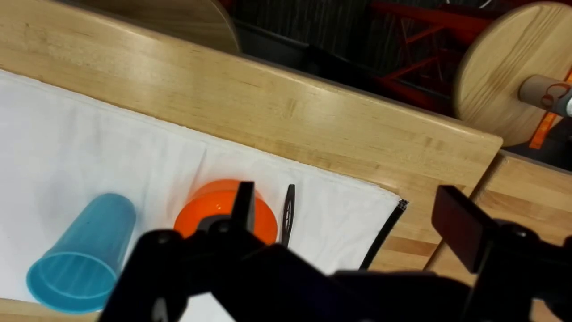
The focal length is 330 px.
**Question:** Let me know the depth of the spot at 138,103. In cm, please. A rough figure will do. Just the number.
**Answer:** 35

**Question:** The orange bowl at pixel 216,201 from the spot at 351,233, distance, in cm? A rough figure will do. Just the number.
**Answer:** 20

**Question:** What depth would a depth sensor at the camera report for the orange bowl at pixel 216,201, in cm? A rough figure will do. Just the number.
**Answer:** 37

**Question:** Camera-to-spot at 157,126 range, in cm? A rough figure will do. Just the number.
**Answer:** 36

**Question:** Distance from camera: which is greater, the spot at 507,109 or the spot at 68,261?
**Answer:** spot at 507,109

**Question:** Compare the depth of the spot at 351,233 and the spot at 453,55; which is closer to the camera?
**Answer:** spot at 351,233

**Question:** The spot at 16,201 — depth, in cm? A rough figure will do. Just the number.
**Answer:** 37

